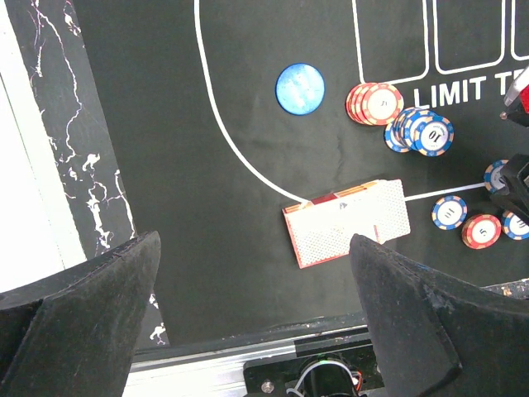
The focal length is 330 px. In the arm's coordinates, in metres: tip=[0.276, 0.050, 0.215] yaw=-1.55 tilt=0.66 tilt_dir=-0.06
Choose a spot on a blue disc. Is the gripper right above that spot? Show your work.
Blue disc: at (300, 87)
Where the gripper would land: (245, 176)
Error right in the image ≈ 0.055 m
Error up in the image ≈ 0.091 m
Image right, in the arm's axes = (cos(yaw), sin(yaw)) = (cos(-1.55), sin(-1.55)) = (0.021, -1.000)
Image up, in the arm's axes = (-sin(yaw), cos(yaw)) = (1.000, 0.021)
Move = error right * image right + error up * image up = 0.055 * (0.021, -1.000) + 0.091 * (1.000, 0.021) = (0.092, -0.053) m
Target = tip + move = (0.276, 0.050) + (0.092, -0.053) = (0.368, -0.003) m
Distance to move = sqrt(0.092^2 + (-0.053)^2) = 0.106 m
Lined up (within 0.02 m)? 0.106 >= 0.02, so no
